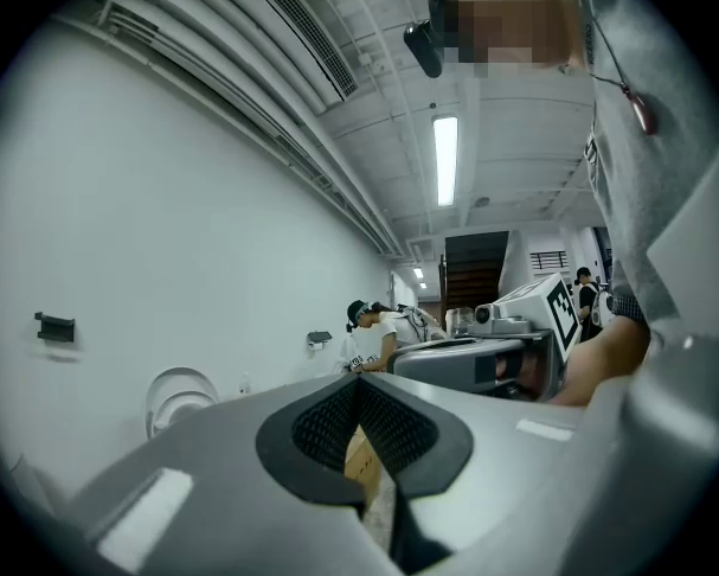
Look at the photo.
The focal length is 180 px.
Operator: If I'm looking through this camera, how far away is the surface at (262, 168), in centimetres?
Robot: It's 116.3 centimetres away.
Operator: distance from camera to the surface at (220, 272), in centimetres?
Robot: Roughly 89.1 centimetres.
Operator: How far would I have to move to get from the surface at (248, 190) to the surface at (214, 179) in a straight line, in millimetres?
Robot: My estimate is 255 millimetres.
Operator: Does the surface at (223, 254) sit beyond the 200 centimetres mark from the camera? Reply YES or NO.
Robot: NO
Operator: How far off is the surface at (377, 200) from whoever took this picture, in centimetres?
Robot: Maybe 232.6 centimetres.
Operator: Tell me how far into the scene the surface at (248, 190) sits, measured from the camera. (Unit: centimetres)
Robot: 106.0 centimetres.
